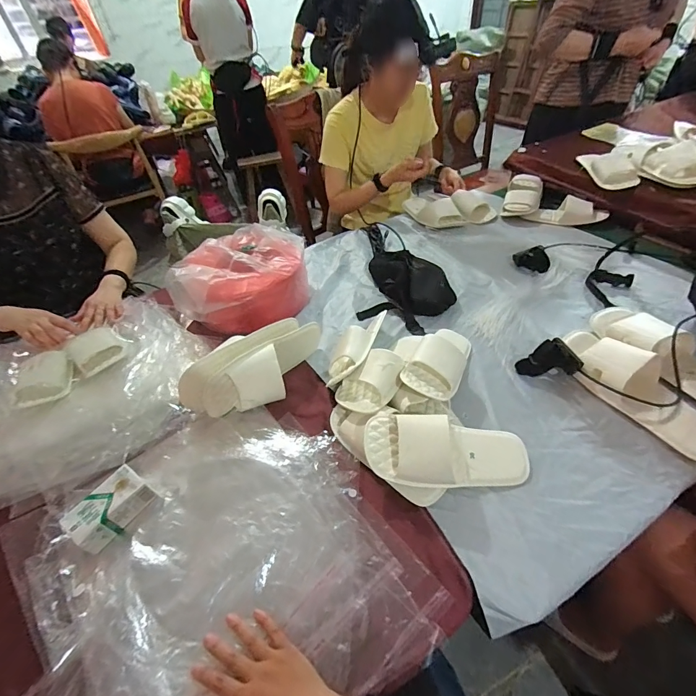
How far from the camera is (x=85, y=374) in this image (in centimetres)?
72.1

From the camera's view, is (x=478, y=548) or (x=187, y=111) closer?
(x=478, y=548)

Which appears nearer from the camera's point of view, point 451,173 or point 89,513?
point 89,513

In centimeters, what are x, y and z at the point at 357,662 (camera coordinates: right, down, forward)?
(1.1, 37.2, 42.7)

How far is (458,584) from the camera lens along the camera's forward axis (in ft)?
1.56

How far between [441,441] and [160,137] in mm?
2604

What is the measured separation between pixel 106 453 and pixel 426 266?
73.5 centimetres

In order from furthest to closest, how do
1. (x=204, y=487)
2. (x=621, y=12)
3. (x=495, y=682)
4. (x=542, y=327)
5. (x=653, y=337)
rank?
1. (x=621, y=12)
2. (x=495, y=682)
3. (x=542, y=327)
4. (x=653, y=337)
5. (x=204, y=487)

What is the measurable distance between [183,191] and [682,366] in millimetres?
2495

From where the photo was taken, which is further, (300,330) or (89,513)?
(300,330)

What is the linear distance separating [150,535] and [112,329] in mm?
447

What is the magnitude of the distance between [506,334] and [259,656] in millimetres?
671

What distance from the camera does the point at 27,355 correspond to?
0.75m

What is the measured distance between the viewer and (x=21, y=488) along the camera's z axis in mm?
591

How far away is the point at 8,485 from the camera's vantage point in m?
0.59

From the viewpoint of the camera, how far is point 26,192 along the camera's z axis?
0.89 meters

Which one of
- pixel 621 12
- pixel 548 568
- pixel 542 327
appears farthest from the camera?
pixel 621 12

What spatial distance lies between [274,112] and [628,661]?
70.04 inches

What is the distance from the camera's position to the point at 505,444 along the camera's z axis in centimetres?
56.5

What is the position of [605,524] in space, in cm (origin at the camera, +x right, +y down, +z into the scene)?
(35.8, 24.6, 50.2)

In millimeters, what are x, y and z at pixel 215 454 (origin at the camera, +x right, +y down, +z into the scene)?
(-222, 179, 603)

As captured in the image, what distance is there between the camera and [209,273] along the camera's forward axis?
78.2 centimetres

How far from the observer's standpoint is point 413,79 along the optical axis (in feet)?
3.19
